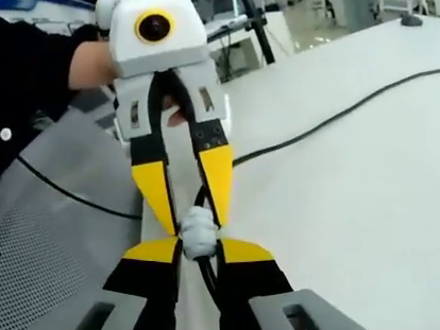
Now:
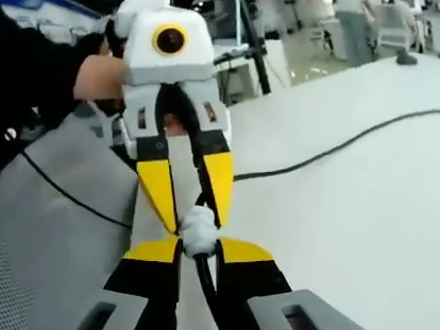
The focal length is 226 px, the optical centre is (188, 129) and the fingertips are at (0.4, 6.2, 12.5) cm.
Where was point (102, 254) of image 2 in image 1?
[113, 250]
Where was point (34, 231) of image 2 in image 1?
[39, 236]
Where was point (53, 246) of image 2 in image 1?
[60, 249]
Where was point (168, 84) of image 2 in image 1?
[161, 72]
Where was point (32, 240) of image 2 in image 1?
[37, 245]
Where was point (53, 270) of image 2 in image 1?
[62, 272]
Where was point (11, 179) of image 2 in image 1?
[10, 186]
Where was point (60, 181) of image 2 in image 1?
[62, 182]
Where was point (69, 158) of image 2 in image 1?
[71, 155]
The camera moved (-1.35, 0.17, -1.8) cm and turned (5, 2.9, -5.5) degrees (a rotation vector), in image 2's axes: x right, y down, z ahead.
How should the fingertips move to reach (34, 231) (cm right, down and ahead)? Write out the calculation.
Same point in image 1: (39, 236)
Lens distortion: too large to triangulate
Depth ≈ 18.7 cm
Right of the camera ≈ -17.0 cm
Down from the camera ≈ 11.3 cm
From the fingertips = (right, down, depth) - fingertips = (-17.0, 11.3, 18.7) - (0.4, 6.2, 12.5) = (-17.4, 5.1, 6.2) cm
Would closing now pinch that exact spot? no
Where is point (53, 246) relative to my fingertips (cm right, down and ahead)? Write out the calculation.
Same point in image 1: (60, 249)
Lens distortion: too large to triangulate
Depth ≈ 19.2 cm
Right of the camera ≈ -14.9 cm
Down from the camera ≈ 12.9 cm
From the fingertips = (right, down, depth) - fingertips = (-14.9, 12.9, 19.2) - (0.4, 6.2, 12.5) = (-15.3, 6.7, 6.7) cm
Would closing now pinch that exact spot? no
